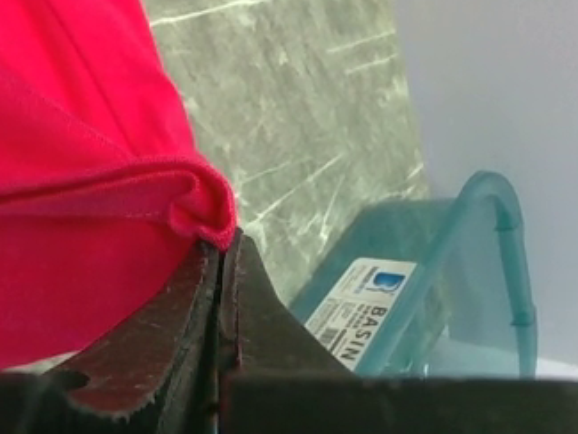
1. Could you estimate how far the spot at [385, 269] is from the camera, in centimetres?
41.2 cm
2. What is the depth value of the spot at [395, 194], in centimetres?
52.9 cm
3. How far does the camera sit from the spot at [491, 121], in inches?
20.0 in
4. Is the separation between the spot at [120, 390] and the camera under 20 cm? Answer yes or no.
yes
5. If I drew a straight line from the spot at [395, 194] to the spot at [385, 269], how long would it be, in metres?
0.128 m
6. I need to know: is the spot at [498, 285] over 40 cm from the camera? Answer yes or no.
yes
